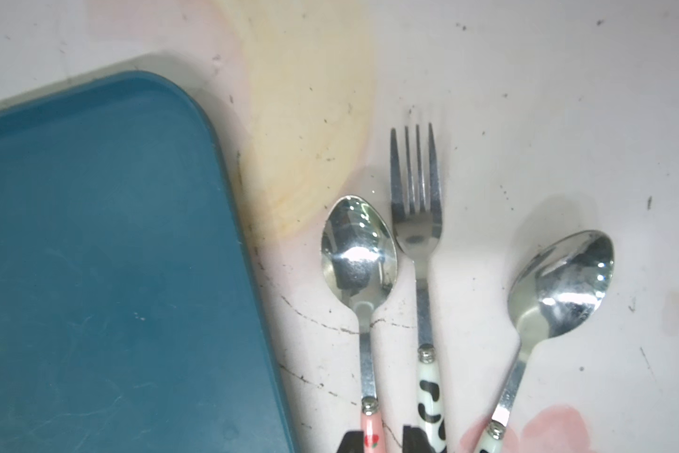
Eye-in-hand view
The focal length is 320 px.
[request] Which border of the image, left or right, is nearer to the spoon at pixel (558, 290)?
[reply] right
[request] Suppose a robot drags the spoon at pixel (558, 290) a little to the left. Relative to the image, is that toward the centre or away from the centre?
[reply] toward the centre
